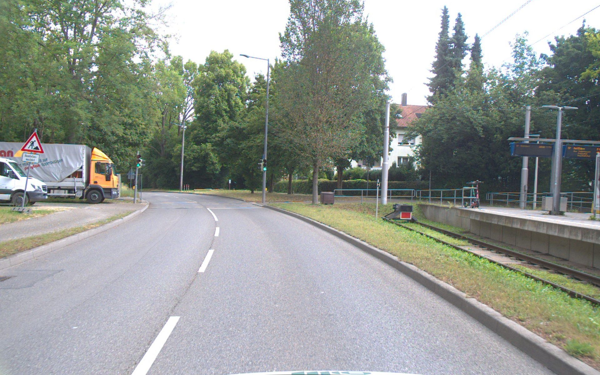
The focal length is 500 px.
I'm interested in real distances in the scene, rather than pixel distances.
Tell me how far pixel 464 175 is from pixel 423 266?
3361 centimetres

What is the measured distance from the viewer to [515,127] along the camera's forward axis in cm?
3640

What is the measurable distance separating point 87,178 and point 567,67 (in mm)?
36760

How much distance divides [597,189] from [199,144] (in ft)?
216

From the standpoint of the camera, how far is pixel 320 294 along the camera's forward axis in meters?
7.15

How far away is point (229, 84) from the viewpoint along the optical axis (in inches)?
3019

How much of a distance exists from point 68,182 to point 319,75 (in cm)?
1678

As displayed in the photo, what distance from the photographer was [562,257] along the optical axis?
15.3m

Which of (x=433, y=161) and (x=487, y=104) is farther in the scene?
(x=433, y=161)

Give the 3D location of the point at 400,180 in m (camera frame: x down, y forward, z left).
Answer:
(-0.34, 45.77, -8.70)

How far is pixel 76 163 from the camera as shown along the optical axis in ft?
104

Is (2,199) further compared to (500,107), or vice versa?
(500,107)

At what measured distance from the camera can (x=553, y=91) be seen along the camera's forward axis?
1442 inches

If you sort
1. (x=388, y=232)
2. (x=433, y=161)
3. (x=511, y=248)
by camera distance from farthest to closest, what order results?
(x=433, y=161)
(x=511, y=248)
(x=388, y=232)

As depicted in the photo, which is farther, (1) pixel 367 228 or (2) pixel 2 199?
(2) pixel 2 199

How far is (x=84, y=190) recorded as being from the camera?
31.8 metres

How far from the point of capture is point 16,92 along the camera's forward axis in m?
30.7

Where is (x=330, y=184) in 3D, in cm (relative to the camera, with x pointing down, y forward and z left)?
(-4, 5307, -265)

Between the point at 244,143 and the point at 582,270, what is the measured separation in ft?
116

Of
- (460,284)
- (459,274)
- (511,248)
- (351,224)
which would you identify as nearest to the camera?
(460,284)

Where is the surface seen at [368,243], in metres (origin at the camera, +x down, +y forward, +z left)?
(1.33, 11.90, -1.50)

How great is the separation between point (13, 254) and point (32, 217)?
885 centimetres

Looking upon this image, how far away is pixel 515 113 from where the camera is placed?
3598cm
